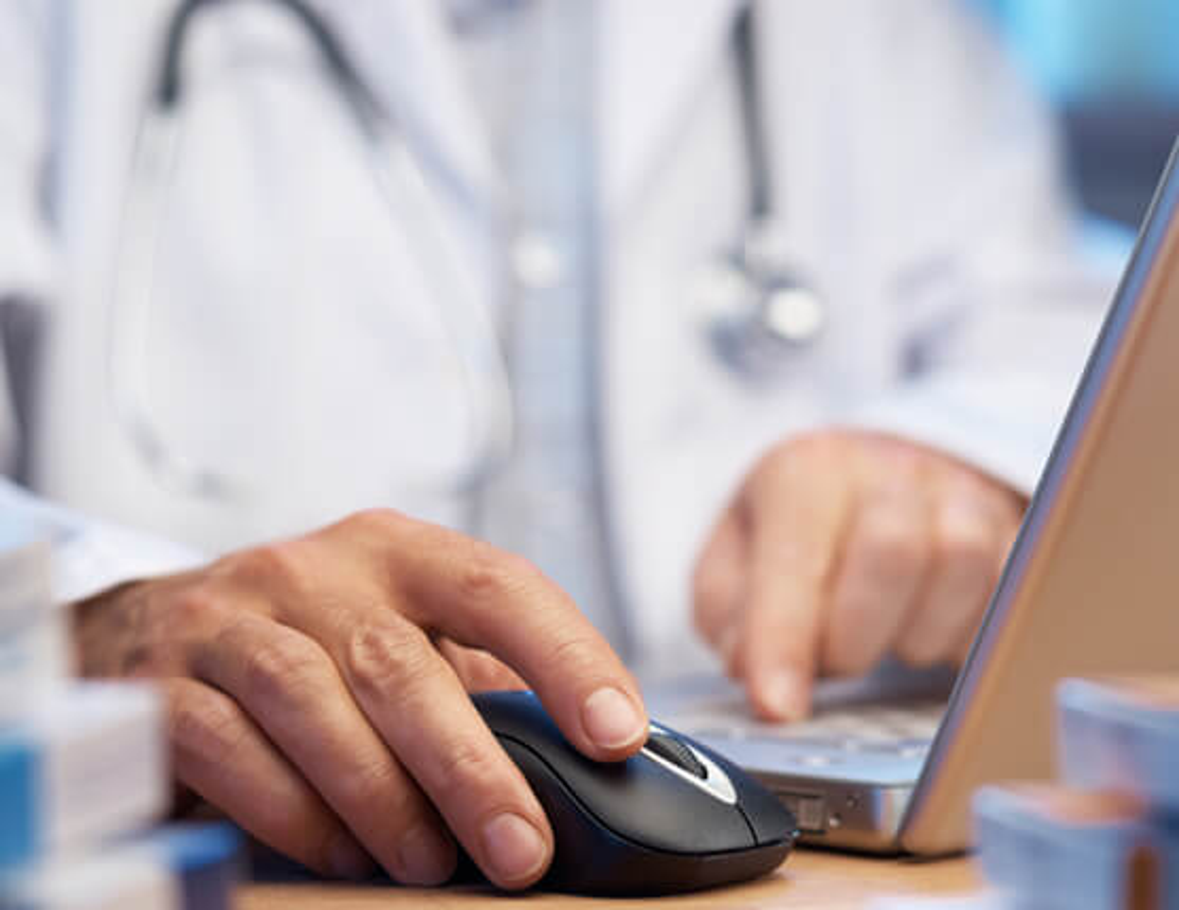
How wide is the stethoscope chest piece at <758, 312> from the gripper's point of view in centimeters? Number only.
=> 4.7
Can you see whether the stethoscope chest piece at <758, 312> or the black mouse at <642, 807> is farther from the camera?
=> stethoscope chest piece
